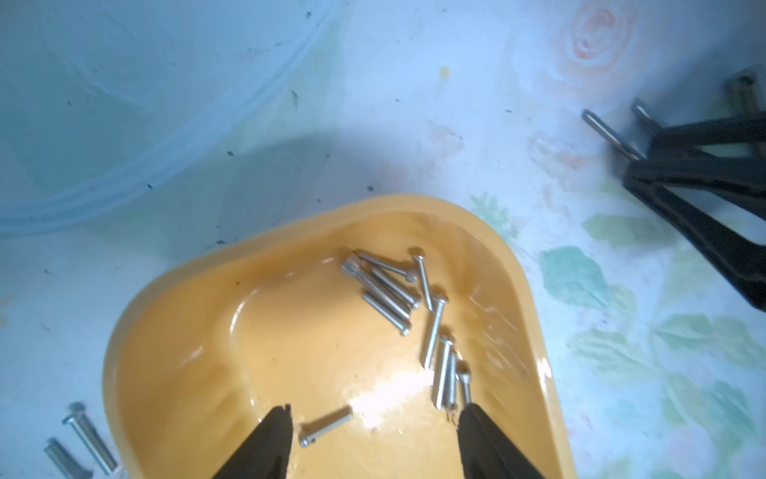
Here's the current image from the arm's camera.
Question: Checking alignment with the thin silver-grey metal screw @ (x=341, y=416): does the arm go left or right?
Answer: left

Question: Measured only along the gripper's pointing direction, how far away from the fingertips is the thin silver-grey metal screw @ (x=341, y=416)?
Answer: 44 millimeters

